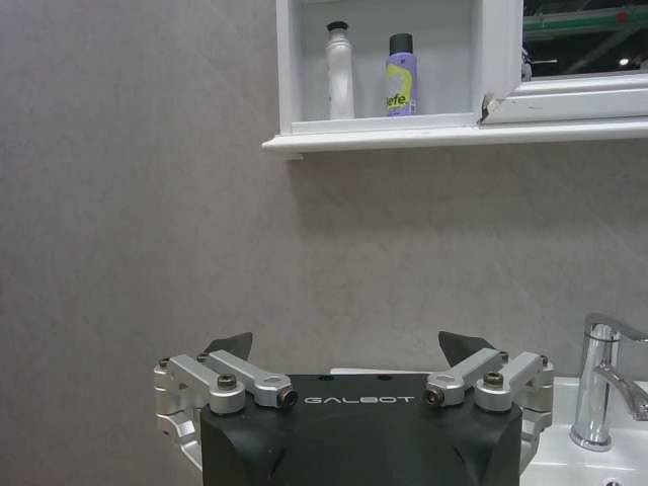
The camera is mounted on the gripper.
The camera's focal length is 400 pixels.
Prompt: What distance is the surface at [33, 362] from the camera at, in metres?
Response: ~0.763 m

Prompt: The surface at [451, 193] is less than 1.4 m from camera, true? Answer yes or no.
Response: yes

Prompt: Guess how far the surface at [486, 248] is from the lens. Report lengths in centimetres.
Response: ~62.5 cm

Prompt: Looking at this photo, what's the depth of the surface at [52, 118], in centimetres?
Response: ~69.2 cm

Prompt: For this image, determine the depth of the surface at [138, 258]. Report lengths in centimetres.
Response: ~70.5 cm

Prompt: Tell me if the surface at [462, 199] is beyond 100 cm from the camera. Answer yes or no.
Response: no

